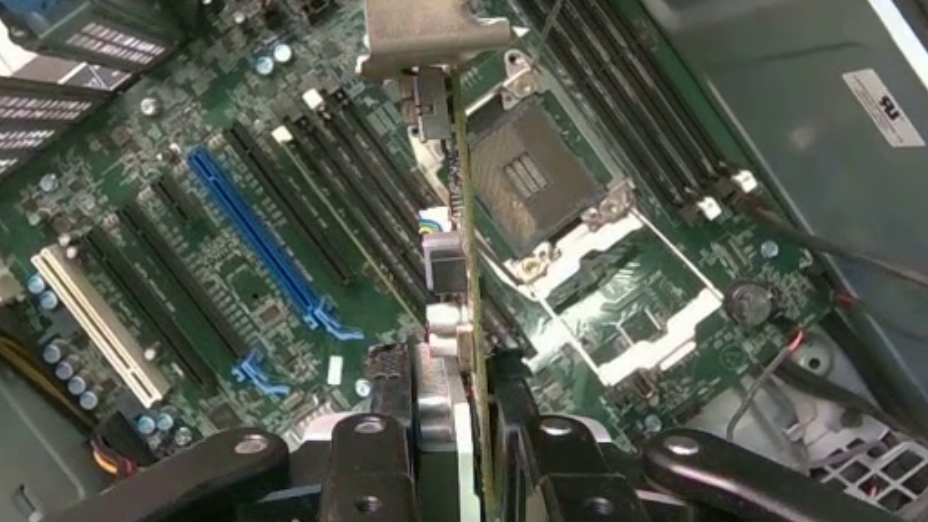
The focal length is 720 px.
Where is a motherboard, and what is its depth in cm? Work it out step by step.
Pixel: (212, 243)
Edges: (132, 422), (657, 31)
Span in the image = √((657 - 132)² + (422 - 31)²) = 655 px
Physical span ≈ 30.6 cm
Depth = focal length · physical span / span in the image = 720 · 30.6 / 655 = 33.6 cm
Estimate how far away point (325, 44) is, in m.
0.328
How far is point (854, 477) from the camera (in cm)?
33.3
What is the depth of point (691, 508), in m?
0.097
